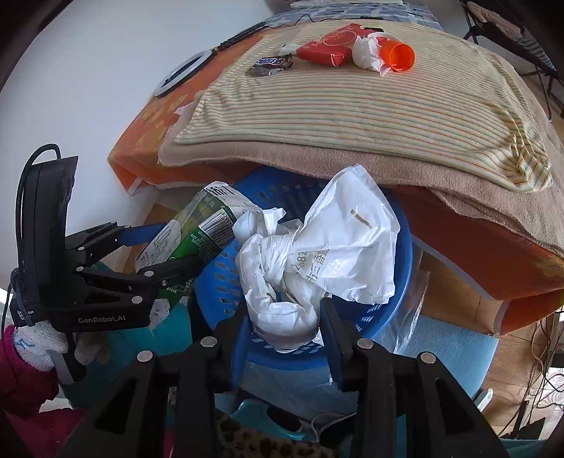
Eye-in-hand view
Say the depth of point (415, 236).
27.0 centimetres.

camera to point (156, 254) distance pls
17.9 centimetres.

Work out how far point (205, 208) is from the camera's viewpoint.
17.7 centimetres.

